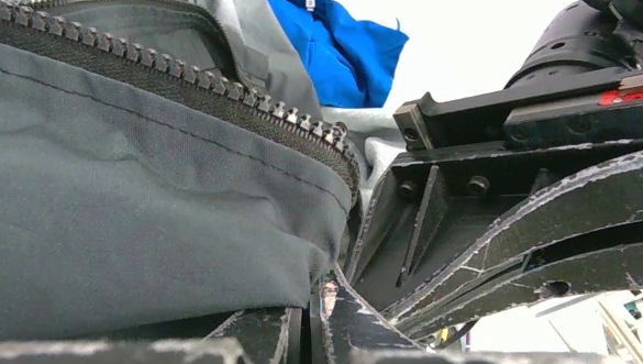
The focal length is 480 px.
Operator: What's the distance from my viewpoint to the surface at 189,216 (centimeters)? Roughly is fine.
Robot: Roughly 10 cm
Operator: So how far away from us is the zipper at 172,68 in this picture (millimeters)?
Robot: Roughly 103 mm
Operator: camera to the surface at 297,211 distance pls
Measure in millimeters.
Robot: Roughly 111 mm
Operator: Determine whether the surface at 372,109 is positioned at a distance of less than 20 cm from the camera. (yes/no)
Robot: No
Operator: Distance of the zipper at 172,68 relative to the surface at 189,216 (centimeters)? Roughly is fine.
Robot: Roughly 3 cm
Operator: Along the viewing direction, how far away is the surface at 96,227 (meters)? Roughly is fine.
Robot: Roughly 0.10 m
